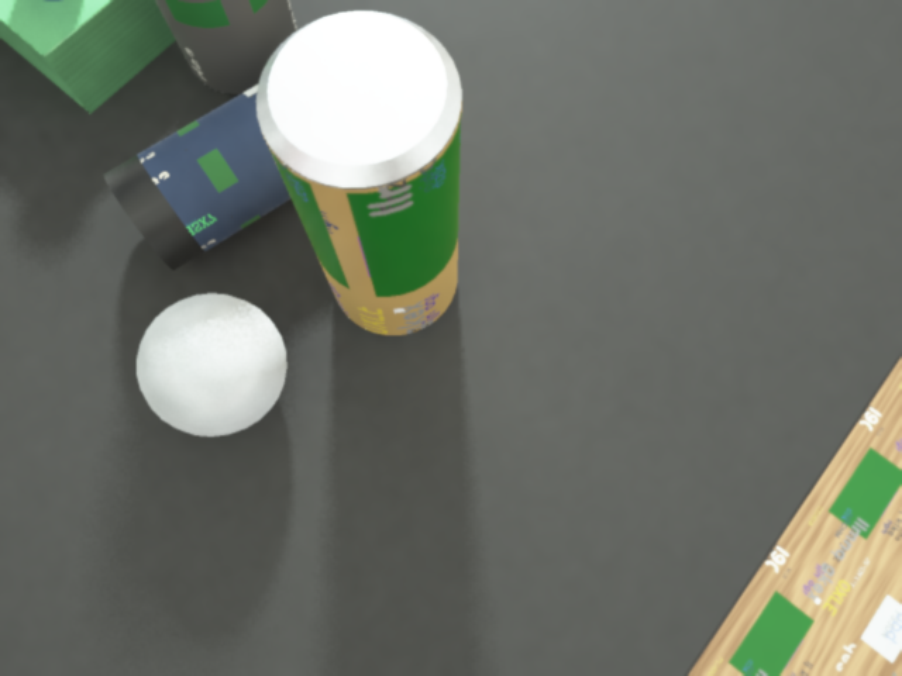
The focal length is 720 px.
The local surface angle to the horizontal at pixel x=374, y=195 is 90°.
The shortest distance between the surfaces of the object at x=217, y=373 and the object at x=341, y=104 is 2.6 cm.
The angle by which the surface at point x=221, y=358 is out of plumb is 66°.
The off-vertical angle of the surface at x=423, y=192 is 0°.
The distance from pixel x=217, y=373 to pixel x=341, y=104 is 11.0 cm.
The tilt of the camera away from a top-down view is 17°.
